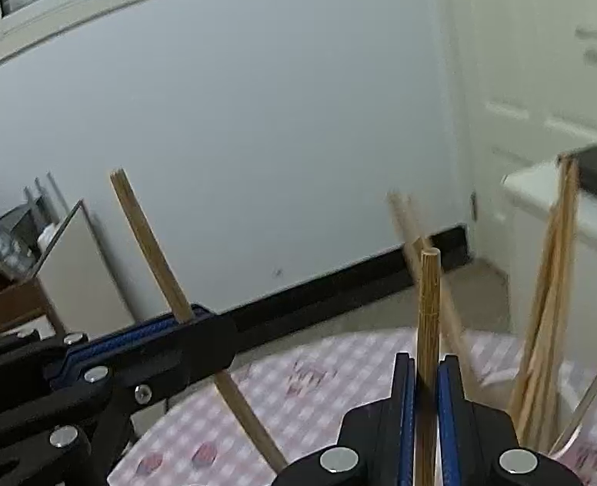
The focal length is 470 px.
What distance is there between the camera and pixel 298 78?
155.8 cm

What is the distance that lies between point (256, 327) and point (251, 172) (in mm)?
599

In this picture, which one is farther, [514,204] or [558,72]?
[558,72]

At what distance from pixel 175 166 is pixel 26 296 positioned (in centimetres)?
74.3

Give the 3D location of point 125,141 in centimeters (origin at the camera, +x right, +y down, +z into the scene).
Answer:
(-59.8, -33.3, 151.9)

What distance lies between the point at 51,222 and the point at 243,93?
0.77 m

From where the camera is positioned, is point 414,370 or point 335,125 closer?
point 414,370

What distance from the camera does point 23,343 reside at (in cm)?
14.2

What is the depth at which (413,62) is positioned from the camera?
62.97 inches

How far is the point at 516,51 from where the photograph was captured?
1.18 m

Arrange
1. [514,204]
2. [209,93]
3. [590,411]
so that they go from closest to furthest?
[590,411], [514,204], [209,93]

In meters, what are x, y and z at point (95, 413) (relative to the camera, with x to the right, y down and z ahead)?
(-0.051, 0.040, 0.103)

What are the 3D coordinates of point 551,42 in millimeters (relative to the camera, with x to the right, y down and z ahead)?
(620, -527, 1020)

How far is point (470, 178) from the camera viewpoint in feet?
5.67

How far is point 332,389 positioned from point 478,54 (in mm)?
1306

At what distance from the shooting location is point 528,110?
1234mm

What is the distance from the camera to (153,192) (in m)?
1.60

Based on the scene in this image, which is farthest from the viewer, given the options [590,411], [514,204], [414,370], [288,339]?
[288,339]

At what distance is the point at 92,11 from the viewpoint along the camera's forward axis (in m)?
1.34

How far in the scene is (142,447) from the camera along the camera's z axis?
0.46 meters

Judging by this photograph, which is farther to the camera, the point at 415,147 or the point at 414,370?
the point at 415,147

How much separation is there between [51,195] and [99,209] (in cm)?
18.9

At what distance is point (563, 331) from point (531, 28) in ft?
3.72
